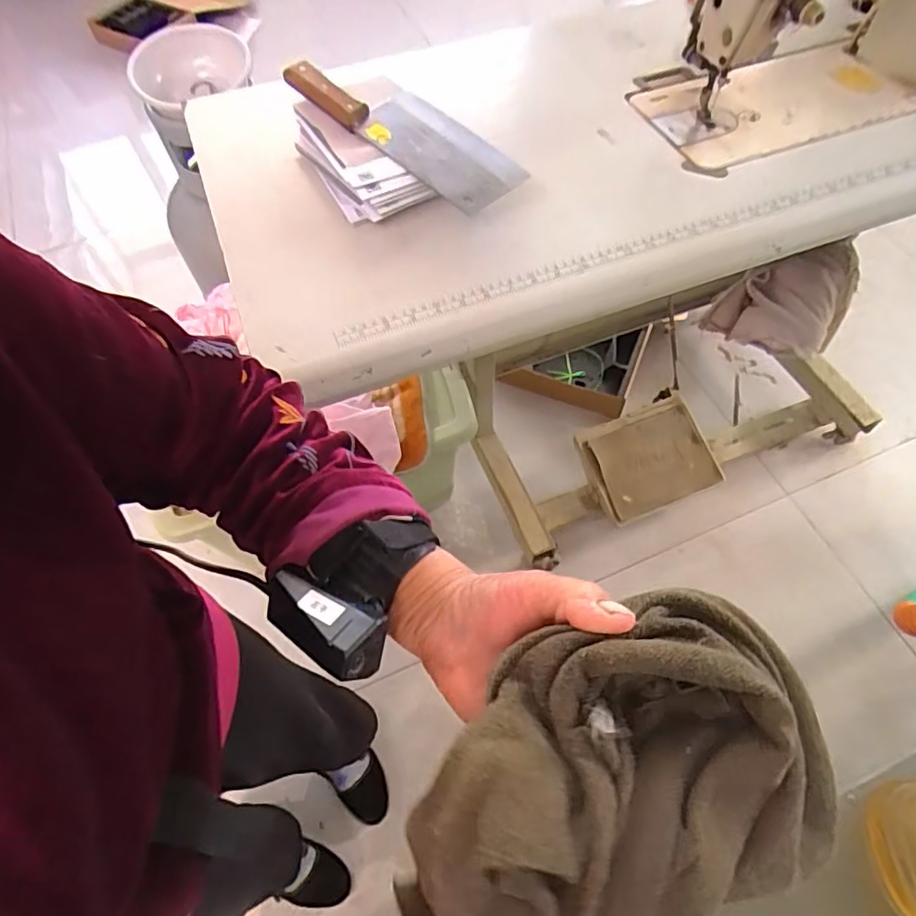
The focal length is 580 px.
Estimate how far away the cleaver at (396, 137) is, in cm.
62.7
